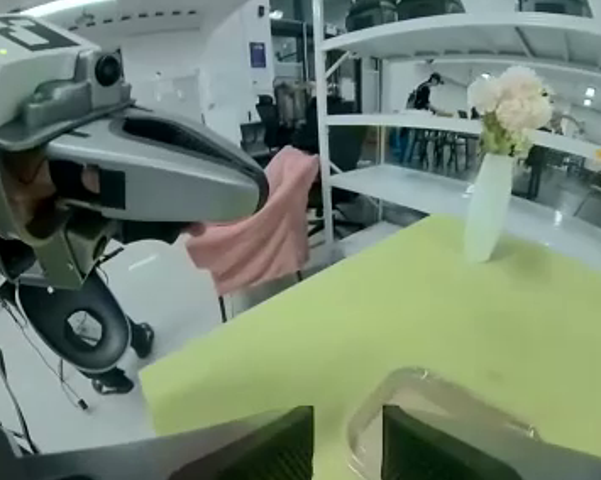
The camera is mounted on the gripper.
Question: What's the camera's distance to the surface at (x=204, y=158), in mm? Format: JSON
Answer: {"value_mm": 129}

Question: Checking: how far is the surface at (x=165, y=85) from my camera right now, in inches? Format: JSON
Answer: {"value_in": 134.7}

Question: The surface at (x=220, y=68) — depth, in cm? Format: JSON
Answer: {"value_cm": 406.3}

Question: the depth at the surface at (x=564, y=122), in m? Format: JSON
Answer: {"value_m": 3.083}

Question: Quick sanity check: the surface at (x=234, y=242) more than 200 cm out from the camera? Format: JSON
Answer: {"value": false}

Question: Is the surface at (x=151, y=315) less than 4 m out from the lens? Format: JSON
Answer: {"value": true}

